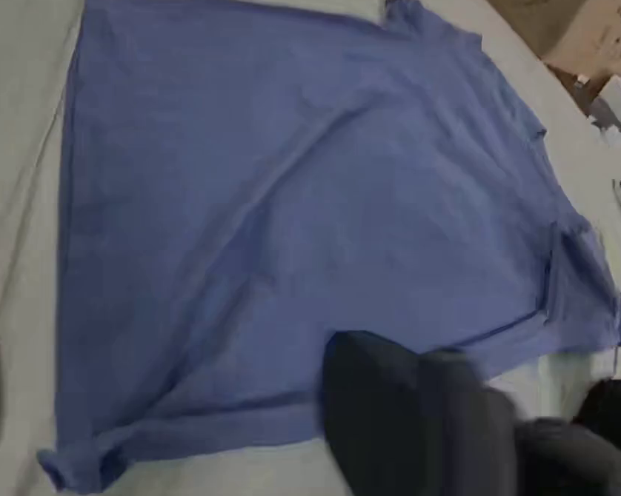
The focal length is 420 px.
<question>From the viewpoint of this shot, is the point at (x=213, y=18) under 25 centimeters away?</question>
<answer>Nope</answer>
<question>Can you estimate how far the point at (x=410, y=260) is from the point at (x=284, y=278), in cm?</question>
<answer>~12.6 centimeters</answer>
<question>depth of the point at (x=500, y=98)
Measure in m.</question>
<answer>~0.616 meters</answer>
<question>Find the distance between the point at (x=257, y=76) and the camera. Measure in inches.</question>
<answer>~16.0 inches</answer>
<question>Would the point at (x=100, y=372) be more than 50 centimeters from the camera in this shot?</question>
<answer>Nope</answer>
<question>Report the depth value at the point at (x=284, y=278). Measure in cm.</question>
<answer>~32.0 centimeters</answer>
